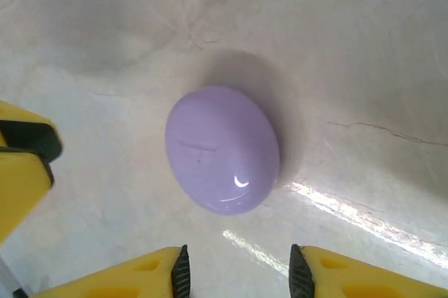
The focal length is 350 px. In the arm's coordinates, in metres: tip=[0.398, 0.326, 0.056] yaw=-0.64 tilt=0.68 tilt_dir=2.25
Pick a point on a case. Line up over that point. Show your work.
Case: pixel (222, 151)
Where the gripper would land: (314, 199)
Error right in the picture ≈ -0.024 m
Error up in the picture ≈ 0.019 m
Picture right, in the arm's axes = (cos(yaw), sin(yaw)) = (cos(-0.64), sin(-0.64)) = (0.802, -0.597)
Picture up, in the arm's axes = (-sin(yaw), cos(yaw)) = (0.597, 0.802)
Move = error right * picture right + error up * picture up = -0.024 * (0.802, -0.597) + 0.019 * (0.597, 0.802) = (-0.008, 0.030) m
Goal = tip + move = (0.398, 0.326) + (-0.008, 0.030) = (0.390, 0.356) m
Distance to move = sqrt((-0.008)^2 + 0.030^2) = 0.031 m
Lined up to begin with (within 0.02 m)? 0.031 >= 0.02, so no
